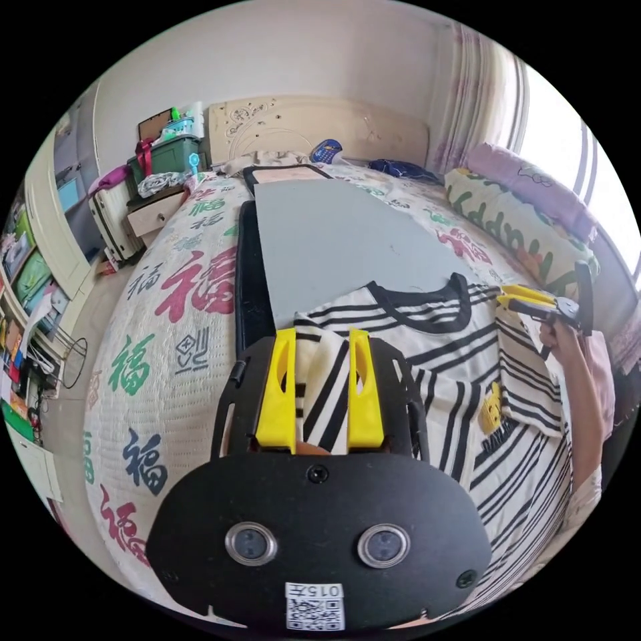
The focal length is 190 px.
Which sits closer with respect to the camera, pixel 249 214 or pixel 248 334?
pixel 248 334

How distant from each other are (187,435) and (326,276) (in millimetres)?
378

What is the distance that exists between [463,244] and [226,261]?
2.789ft

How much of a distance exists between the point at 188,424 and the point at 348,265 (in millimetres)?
432

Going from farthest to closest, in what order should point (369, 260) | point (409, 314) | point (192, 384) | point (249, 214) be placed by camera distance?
1. point (249, 214)
2. point (369, 260)
3. point (409, 314)
4. point (192, 384)

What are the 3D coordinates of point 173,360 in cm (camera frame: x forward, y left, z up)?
(26.7, 26.9, -5.7)

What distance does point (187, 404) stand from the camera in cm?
22.5

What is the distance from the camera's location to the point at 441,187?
153.2cm

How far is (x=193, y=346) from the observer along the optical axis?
28.3 cm

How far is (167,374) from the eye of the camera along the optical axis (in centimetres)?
25.1

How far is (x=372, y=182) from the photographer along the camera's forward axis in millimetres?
1086

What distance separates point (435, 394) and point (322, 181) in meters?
1.249

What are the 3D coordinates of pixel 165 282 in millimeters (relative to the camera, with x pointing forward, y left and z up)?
(387, 424, 121)

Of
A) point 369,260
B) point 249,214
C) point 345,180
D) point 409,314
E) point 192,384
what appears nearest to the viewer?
point 192,384

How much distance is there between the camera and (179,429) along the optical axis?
202mm

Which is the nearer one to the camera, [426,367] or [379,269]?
[426,367]

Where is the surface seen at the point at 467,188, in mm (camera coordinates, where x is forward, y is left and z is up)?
(880, -1027, 1000)

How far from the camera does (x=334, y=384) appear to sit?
0.812ft

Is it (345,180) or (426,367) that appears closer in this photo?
(426,367)

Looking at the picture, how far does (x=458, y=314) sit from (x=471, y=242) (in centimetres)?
58.9

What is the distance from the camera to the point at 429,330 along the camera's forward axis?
317 mm

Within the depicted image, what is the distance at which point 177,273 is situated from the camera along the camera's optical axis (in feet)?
1.338

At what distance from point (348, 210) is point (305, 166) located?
1.131 m
